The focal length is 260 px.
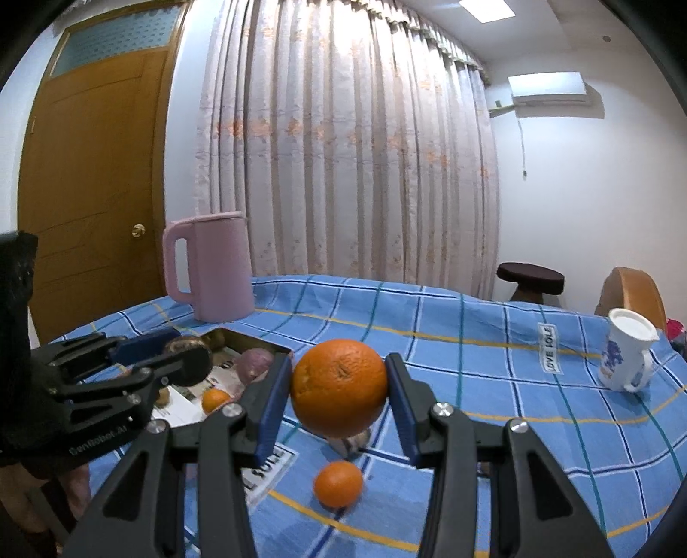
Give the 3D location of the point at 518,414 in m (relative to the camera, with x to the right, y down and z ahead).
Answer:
(0.204, 0.134, 0.217)

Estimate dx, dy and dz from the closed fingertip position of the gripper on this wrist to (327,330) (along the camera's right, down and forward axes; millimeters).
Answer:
(-15, 26, 321)

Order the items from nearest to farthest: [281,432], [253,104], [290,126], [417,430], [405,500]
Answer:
[417,430]
[405,500]
[281,432]
[253,104]
[290,126]

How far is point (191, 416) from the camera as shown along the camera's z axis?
239 mm

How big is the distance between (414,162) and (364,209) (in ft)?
1.621

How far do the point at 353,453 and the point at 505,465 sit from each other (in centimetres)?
18.2

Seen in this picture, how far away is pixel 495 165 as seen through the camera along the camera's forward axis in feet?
6.438

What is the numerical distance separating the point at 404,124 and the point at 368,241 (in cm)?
80.1

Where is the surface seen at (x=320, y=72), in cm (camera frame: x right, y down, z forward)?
(-7.8, -117.2, 102.5)

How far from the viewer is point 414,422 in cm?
7.2

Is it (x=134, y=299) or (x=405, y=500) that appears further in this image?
(x=134, y=299)

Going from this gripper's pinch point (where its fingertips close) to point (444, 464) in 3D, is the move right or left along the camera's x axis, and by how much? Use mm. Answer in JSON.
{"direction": "right", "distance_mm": 27}

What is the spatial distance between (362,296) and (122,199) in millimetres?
1097

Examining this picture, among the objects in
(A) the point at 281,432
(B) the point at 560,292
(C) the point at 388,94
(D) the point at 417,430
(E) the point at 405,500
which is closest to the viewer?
(D) the point at 417,430

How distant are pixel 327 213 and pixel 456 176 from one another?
3.993ft

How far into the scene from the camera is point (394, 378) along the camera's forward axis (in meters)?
0.100

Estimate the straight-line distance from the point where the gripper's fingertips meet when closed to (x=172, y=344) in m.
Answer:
0.119

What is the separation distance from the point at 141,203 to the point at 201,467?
4.076ft

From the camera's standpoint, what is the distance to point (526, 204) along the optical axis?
1902 mm

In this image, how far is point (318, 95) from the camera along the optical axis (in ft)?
3.507

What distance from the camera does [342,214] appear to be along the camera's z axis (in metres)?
1.359

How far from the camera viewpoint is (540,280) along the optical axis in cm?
151.3

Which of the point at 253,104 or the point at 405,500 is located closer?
the point at 405,500

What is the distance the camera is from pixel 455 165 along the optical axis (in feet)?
5.726

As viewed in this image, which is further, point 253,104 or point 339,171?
point 339,171

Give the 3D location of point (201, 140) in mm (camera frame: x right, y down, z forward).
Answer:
(-549, -630, 840)

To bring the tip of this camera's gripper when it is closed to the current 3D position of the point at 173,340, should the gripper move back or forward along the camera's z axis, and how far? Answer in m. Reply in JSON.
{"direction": "forward", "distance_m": 0.033}
